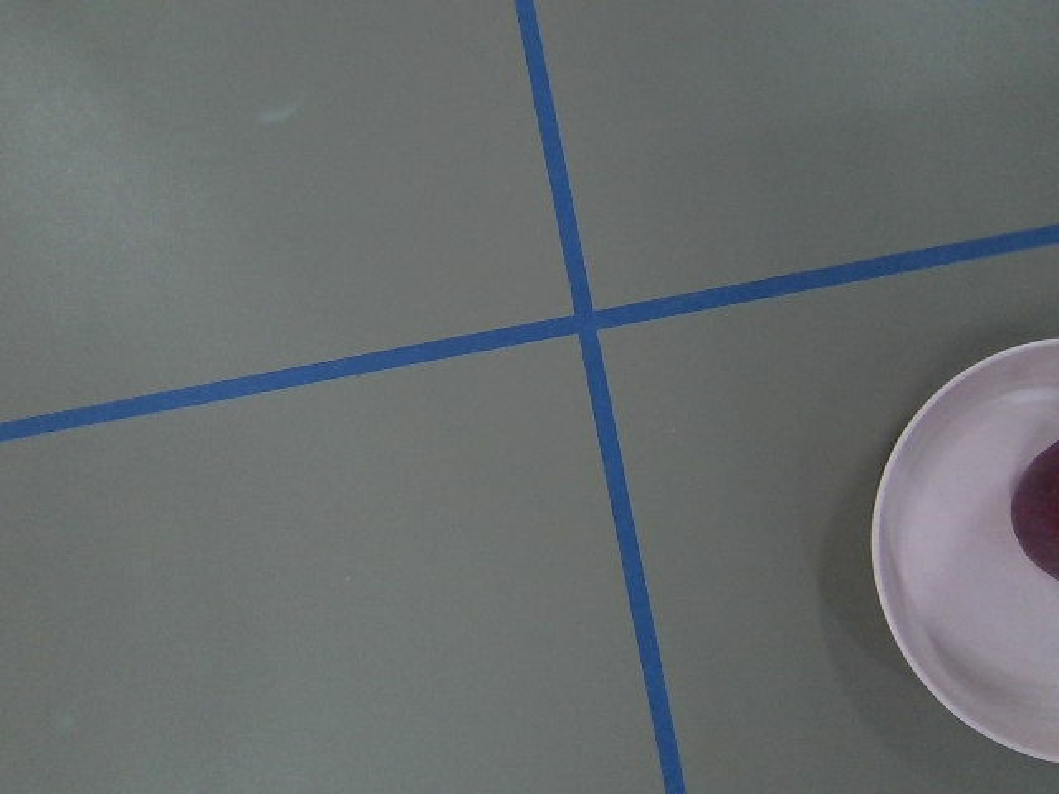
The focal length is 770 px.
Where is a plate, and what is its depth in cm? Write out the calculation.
Location: (972, 611)
Edges: (965, 371), (965, 722)
Span in the image = 722 - 371 = 351 px
Actual span ≈ 16.4 cm
Distance = focal length * actual span / span in the image = 770 * 16.4 / 351 = 36.0 cm
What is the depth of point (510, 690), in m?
0.396
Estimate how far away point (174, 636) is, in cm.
40.6
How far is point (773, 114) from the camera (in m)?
0.407
